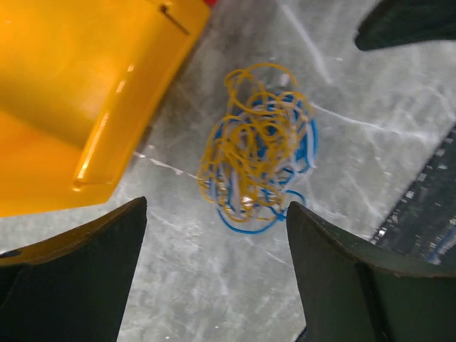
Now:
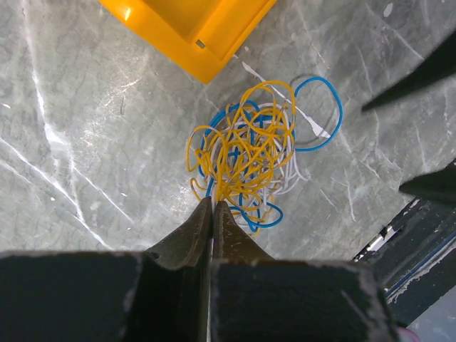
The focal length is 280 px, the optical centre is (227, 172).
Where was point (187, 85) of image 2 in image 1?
hidden
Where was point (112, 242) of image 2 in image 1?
hidden
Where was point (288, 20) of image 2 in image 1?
[184, 112]
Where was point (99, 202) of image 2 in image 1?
hidden
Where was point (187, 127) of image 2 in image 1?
hidden
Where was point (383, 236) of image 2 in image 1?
hidden
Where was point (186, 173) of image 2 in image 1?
hidden
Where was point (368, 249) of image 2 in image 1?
hidden
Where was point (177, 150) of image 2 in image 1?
hidden
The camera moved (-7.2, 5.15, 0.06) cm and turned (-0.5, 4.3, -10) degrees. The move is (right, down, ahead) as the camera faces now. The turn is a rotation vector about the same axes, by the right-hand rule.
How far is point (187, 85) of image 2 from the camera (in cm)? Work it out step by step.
Same point in image 1: hidden, so can't triangulate
Estimated depth ≈ 18.3 cm
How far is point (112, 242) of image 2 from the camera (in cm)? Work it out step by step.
Same point in image 1: hidden, so can't triangulate
Estimated depth ≈ 22.0 cm
